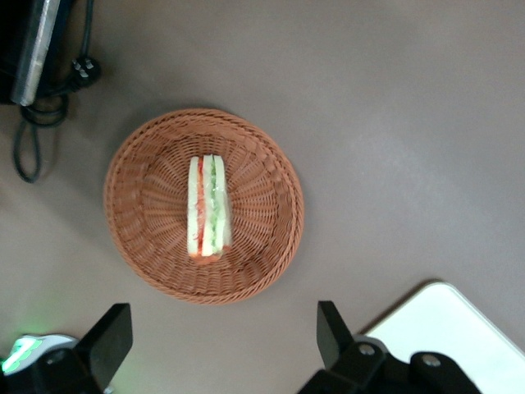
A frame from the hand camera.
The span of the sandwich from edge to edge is 2.3 in.
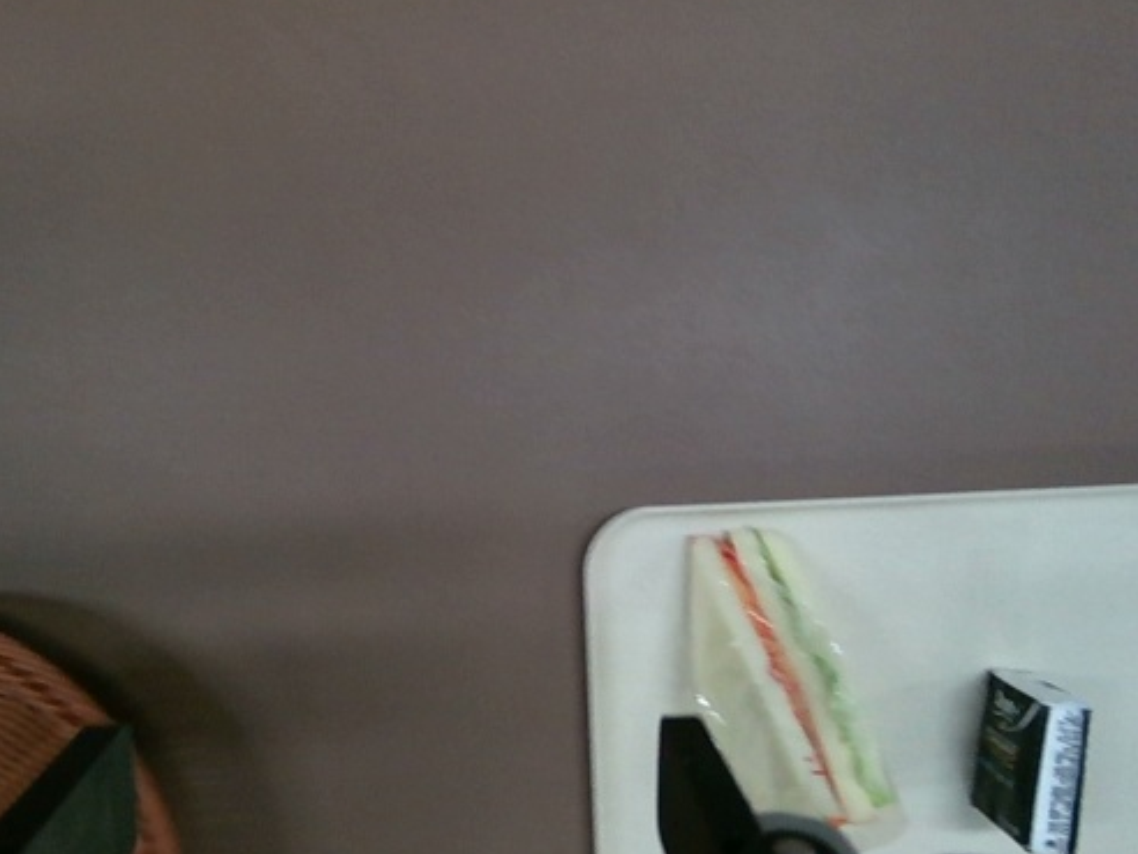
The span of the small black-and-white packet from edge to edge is 2.0 in.
